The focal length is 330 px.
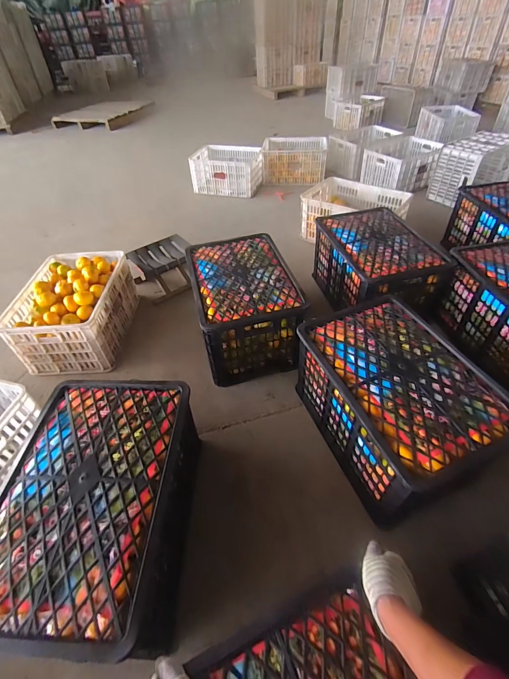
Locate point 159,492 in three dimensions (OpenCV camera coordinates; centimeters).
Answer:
(-19.6, 30.5, 70.4)

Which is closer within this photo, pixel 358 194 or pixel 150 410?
pixel 150 410

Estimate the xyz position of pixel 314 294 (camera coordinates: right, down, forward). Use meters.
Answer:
(0.288, -0.231, 1.585)

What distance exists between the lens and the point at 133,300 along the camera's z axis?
1508mm

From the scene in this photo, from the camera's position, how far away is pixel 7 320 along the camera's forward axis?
115.9 centimetres

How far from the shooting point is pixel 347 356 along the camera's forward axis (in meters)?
0.903

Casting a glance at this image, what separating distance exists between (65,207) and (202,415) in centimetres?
201.7

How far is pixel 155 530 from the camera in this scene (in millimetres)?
669

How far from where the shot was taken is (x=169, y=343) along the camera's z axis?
1378mm

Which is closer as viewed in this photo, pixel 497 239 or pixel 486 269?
pixel 486 269

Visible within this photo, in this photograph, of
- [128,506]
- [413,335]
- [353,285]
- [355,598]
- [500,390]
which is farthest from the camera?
[353,285]

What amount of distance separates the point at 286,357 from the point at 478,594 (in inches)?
29.51

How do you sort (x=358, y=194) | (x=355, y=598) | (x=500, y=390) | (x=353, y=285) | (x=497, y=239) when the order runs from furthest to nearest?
(x=358, y=194)
(x=497, y=239)
(x=353, y=285)
(x=500, y=390)
(x=355, y=598)

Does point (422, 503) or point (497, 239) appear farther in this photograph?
point (497, 239)

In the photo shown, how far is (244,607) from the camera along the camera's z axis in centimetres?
87.0

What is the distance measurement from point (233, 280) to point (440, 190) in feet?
6.164

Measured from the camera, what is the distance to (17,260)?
6.076 ft

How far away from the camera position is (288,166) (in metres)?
2.415

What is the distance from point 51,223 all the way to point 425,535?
2517 millimetres

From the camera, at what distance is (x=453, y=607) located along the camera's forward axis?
82.7 cm

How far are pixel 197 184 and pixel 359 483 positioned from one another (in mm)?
2278

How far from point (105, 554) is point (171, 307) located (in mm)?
1066

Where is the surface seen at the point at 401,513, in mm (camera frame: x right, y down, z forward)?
(378, 438, 910)
